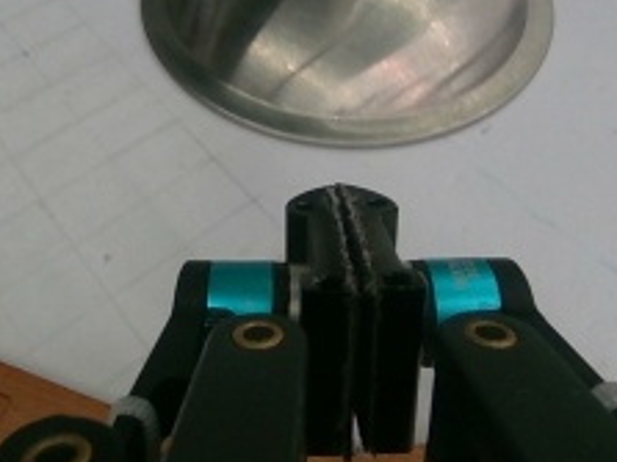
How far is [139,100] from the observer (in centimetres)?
19.1

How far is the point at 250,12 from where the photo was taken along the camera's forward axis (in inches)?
8.14

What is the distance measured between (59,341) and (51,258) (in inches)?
0.97

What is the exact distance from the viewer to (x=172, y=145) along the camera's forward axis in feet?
0.600

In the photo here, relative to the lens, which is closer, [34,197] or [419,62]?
[34,197]

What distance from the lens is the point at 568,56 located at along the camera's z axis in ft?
0.683

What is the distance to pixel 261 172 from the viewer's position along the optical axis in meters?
0.179

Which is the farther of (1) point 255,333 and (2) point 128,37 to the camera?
(2) point 128,37

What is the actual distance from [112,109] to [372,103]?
0.271ft

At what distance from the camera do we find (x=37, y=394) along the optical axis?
0.450 feet

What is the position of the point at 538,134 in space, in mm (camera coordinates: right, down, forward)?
(71, -30, 191)

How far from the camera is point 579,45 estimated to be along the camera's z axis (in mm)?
212

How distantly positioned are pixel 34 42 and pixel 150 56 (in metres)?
0.042

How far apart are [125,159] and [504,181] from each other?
0.114m

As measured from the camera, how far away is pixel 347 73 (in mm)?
193

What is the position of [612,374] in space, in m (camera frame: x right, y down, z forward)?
(0.075, 0.035, 0.153)

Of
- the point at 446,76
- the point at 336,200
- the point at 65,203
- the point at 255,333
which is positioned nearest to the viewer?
the point at 255,333

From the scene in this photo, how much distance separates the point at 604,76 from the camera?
0.205 meters

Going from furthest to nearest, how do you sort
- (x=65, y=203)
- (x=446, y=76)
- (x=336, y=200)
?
(x=446, y=76), (x=65, y=203), (x=336, y=200)

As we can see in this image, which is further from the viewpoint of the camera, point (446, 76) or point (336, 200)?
point (446, 76)

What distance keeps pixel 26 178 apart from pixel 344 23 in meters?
0.114

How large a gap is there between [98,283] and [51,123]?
0.061 metres

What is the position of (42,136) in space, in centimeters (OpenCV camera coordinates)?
(-8.3, -2.9, 18.2)
